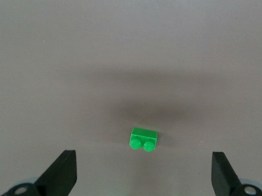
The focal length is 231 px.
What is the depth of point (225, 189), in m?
0.121
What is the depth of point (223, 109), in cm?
56.5
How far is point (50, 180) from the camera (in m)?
0.121
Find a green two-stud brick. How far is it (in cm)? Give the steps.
Position in the image: (144, 139)
Edges: (130, 137), (156, 142)
Apparent size = √((156 − 130)² + (142 − 137)²) = 26 px
Real size ≈ 6.5 cm
Distance from the camera = focal length × real size / apparent size = 231 × 6.5 / 26 = 57.8 cm
